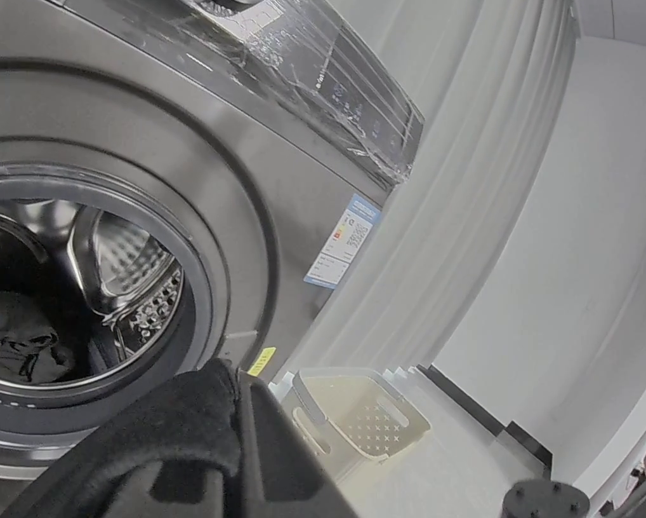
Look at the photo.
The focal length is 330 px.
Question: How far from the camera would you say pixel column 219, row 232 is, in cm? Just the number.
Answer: 27.7

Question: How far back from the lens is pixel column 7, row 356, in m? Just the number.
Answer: 0.293

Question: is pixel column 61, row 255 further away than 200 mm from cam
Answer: Yes

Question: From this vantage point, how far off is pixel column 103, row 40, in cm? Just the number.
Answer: 13.7

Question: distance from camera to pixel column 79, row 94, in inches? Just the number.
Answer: 5.8

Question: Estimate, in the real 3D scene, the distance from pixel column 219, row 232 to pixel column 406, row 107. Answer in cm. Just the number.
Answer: 25.2

